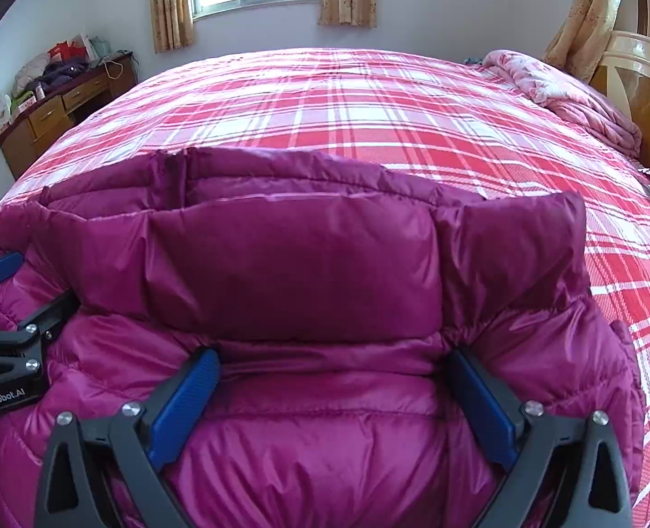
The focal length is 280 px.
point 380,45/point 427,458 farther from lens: Point 380,45.
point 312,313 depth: 9 cm.
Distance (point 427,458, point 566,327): 8 cm.
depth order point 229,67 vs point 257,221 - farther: Point 229,67.
